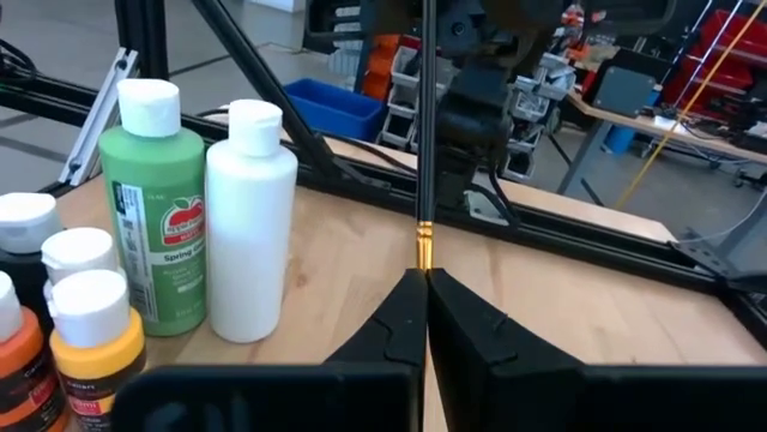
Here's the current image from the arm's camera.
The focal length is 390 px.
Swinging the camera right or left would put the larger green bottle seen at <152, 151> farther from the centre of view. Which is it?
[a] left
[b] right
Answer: [b] right
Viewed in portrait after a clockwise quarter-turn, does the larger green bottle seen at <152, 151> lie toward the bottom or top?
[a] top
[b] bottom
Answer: [a] top
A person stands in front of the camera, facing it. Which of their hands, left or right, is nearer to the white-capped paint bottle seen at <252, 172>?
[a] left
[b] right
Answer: [b] right
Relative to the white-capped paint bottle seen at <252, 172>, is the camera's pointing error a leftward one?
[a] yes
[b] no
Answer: [b] no
